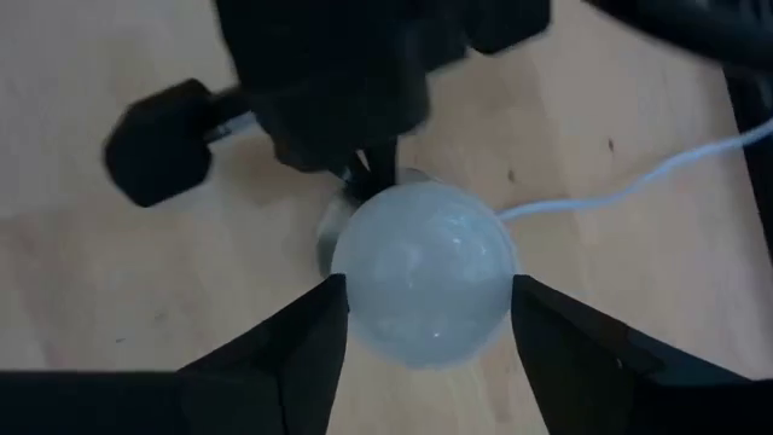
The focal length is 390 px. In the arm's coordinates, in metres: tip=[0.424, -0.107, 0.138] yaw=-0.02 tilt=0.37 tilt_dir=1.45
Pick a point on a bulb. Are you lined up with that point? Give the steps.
Bulb: at (422, 272)
Going straight down, the gripper lands at: (426, 285)
Error right in the image ≈ -0.001 m
Error up in the image ≈ 0.004 m
Image right, in the arm's axes = (cos(yaw), sin(yaw)) = (cos(-0.02), sin(-0.02)) = (1.000, -0.020)
Image up, in the arm's axes = (-sin(yaw), cos(yaw)) = (0.020, 1.000)
Move = error right × image right + error up × image up = -0.001 × (1.000, -0.020) + 0.004 × (0.020, 1.000) = (-0.001, 0.004) m
Target = tip + move = (0.424, -0.107) + (-0.001, 0.004) = (0.423, -0.103) m
Length of the move = √((-0.001)² + 0.004²) = 0.004 m
Lined up (within 0.02 m)? 0.004 < 0.02, so yes
